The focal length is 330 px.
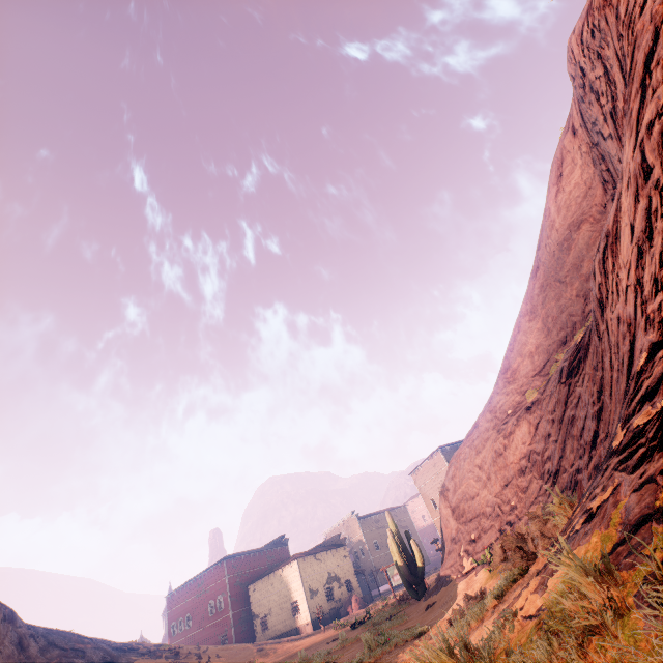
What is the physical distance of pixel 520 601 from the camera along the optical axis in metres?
3.30

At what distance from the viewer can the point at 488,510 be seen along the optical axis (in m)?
14.0

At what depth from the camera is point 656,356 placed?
3.53 meters

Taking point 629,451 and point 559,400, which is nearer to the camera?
point 629,451

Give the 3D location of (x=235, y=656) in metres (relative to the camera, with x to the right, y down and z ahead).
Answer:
(-7.88, 26.71, 27.27)

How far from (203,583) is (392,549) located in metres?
44.3

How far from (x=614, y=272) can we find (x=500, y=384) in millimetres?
13796

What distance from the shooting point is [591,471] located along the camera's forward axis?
673 centimetres

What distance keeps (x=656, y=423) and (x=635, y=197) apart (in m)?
3.24

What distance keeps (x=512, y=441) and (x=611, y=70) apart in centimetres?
1211

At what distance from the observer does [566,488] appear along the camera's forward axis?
8.21 meters

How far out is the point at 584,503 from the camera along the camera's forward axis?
367 cm

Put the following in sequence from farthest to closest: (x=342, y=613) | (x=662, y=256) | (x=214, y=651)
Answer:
(x=342, y=613) > (x=214, y=651) > (x=662, y=256)

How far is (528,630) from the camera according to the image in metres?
2.58

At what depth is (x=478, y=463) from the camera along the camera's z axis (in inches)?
659

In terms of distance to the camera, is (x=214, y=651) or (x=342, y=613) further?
(x=342, y=613)

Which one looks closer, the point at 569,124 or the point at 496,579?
the point at 496,579

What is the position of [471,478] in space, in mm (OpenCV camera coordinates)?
(7099, 7414, 16766)

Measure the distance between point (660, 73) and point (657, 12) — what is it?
1081 mm

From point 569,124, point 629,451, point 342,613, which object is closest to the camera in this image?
point 629,451

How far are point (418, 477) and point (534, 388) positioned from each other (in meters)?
35.7

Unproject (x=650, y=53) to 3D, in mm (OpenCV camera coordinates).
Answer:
(3994, -3487, 4156)

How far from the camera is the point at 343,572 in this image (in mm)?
44812
